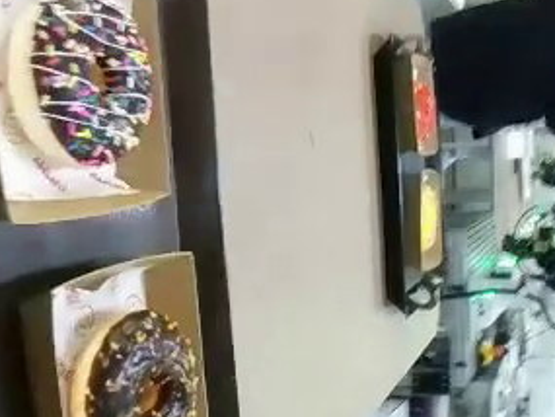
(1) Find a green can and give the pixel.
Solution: green can not visible
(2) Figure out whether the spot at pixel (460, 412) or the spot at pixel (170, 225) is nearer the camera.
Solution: spot at pixel (170, 225)
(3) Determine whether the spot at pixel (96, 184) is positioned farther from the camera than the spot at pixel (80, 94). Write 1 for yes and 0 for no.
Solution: 1
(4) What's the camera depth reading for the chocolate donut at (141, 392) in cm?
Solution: 37.8
